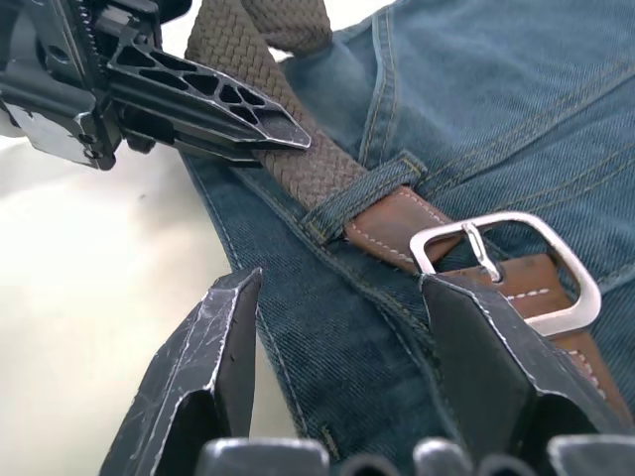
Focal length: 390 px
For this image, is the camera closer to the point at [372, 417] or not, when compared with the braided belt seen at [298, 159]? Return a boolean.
True
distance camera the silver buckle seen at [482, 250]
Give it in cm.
It's roughly 10.7 centimeters from the lens.
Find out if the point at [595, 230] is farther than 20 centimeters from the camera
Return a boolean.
False
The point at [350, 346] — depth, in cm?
About 11.8 centimeters.
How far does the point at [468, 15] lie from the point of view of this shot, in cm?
About 22.9 centimeters from the camera.
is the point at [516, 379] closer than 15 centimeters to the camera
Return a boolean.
True
